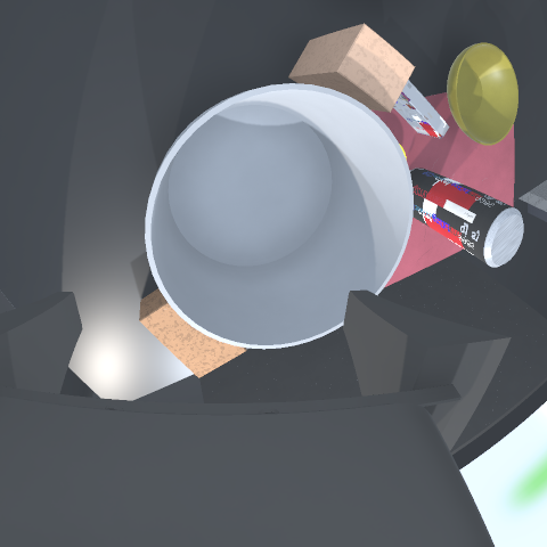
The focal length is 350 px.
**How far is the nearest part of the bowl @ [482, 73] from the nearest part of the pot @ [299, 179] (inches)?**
Roughly 5.0 inches.

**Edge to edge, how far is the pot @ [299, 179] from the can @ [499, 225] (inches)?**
Roughly 2.5 inches.

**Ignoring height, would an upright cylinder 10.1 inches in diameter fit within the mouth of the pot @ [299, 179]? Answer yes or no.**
No.

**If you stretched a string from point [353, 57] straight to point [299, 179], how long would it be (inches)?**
Roughly 5.3 inches.

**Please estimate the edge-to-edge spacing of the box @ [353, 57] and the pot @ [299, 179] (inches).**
Roughly 0.5 inches.

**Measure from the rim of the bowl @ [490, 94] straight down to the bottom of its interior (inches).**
Roughly 1.4 inches.

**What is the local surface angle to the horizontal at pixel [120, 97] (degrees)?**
Roughly 0°.

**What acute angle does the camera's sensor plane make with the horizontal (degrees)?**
Roughly 33°.

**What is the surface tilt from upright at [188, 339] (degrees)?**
Roughly 90°.

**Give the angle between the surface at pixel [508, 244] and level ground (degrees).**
Roughly 0°.

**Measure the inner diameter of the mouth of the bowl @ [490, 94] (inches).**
Roughly 4.2 inches.

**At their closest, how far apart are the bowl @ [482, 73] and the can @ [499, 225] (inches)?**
Roughly 2.1 inches.

